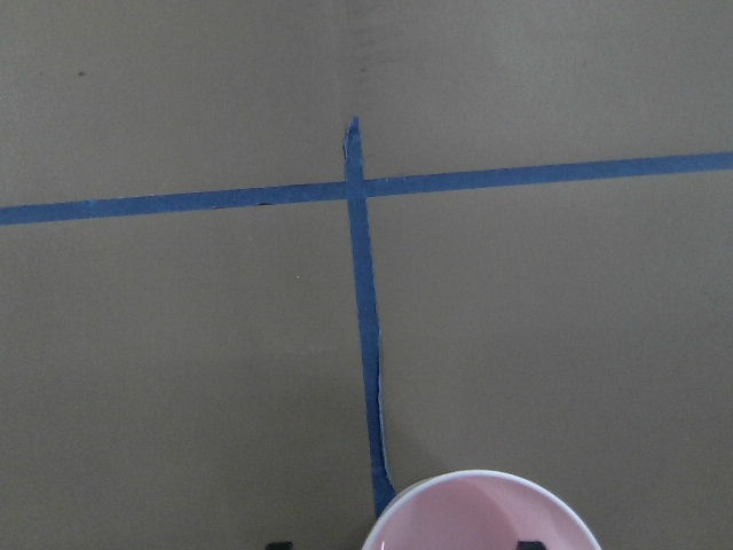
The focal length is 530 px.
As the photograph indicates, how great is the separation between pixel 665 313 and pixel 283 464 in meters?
0.198

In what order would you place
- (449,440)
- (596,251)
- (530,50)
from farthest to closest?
1. (530,50)
2. (596,251)
3. (449,440)

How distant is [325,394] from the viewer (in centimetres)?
25.0

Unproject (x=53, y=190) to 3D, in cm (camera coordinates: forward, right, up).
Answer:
(27.5, -16.2, 4.5)

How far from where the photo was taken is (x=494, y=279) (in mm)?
265

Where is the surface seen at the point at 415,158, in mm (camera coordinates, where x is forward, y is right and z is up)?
(281, 25, 63)

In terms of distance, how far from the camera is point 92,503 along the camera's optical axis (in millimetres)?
237

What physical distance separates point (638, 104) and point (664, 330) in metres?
0.125

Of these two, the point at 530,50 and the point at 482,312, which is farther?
the point at 530,50

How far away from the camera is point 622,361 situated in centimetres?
25.6

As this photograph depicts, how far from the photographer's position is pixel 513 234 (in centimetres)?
27.1

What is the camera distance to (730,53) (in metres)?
0.301

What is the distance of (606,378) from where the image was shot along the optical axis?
9.99 inches

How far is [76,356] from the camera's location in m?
0.253

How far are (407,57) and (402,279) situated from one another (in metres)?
0.128

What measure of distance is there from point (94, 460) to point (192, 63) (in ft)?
0.689

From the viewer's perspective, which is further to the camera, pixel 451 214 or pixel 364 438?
pixel 451 214

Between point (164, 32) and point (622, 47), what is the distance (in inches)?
10.20

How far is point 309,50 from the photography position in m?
0.297

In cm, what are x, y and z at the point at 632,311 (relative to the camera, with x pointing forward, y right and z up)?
(26.2, 13.1, -1.6)

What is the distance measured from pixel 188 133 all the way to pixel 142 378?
12.9 centimetres

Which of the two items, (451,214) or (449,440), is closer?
(449,440)

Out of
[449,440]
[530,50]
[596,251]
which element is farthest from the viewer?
[530,50]
